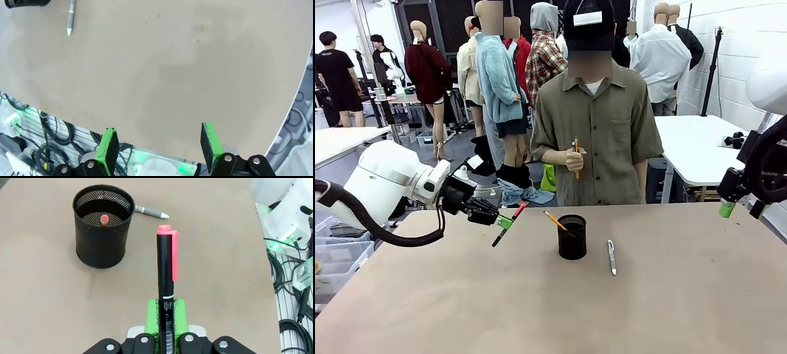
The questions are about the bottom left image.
Operator: What is the length of the pen holder at (104, 235) at its widest or tallest, whichever is longer?
Robot: Approx. 121 mm
